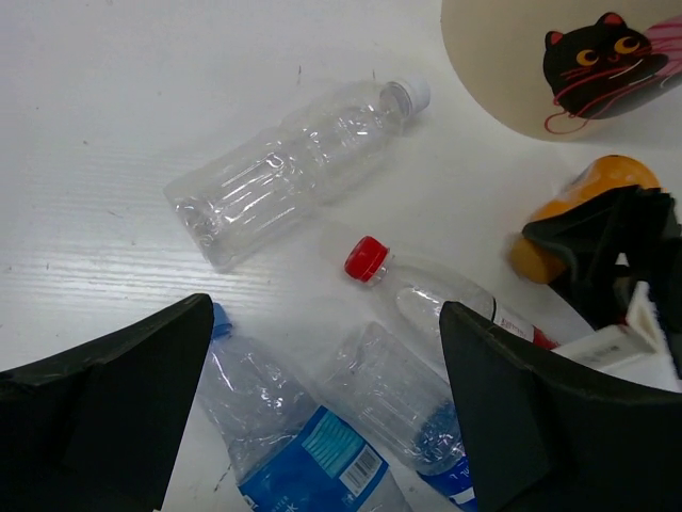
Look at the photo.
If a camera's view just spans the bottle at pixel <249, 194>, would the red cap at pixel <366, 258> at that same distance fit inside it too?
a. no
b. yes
b. yes
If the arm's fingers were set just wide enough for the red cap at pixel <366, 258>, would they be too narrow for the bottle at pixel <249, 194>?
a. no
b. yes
b. yes
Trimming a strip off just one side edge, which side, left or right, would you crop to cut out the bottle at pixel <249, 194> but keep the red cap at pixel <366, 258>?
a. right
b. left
b. left
